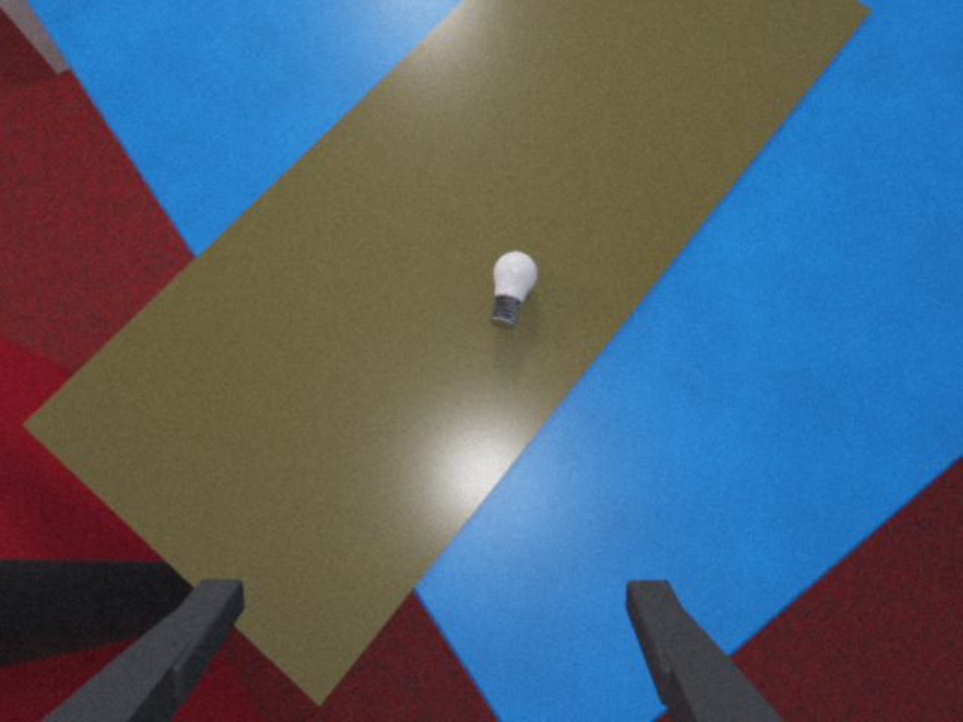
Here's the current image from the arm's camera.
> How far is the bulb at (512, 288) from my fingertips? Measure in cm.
~28.5cm.
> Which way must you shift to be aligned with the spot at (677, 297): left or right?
Right.
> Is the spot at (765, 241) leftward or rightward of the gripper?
Right.
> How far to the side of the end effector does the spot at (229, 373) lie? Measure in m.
Left 0.148m.
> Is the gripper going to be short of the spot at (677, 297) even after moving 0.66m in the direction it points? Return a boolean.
False
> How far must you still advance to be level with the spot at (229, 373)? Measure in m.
~0.276m.
